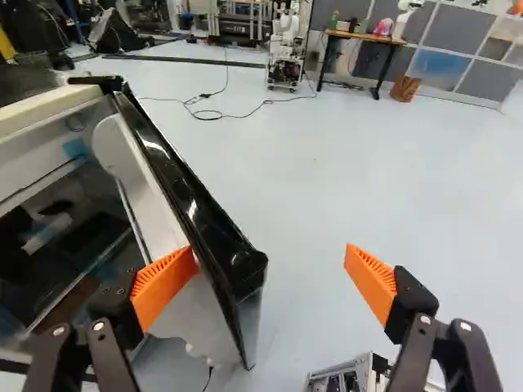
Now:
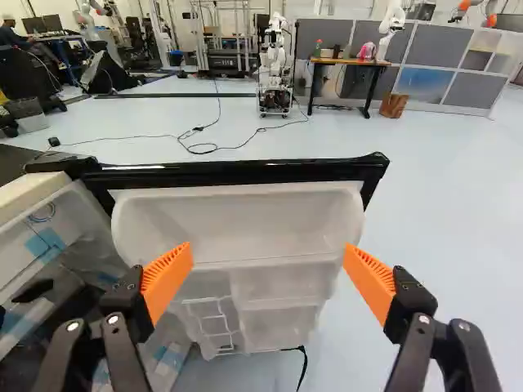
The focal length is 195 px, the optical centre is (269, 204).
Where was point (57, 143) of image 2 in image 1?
hidden
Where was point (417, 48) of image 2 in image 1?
[436, 30]
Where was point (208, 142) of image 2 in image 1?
[214, 109]
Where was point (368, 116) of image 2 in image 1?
[377, 97]
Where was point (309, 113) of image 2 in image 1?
[318, 89]
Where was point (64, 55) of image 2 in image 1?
[72, 11]
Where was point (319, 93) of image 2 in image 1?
[331, 69]
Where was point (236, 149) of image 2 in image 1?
[241, 118]
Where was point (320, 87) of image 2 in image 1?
[333, 63]
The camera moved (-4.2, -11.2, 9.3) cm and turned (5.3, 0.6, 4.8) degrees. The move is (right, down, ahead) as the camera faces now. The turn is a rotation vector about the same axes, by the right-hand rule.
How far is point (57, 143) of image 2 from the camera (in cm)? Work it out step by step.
Same point in image 1: hidden, so can't triangulate
Estimated depth ~ 218.0 cm
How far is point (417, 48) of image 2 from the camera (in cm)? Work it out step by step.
Same point in image 1: (436, 30)
Lens distortion: too large to triangulate
Estimated depth ~ 275.2 cm
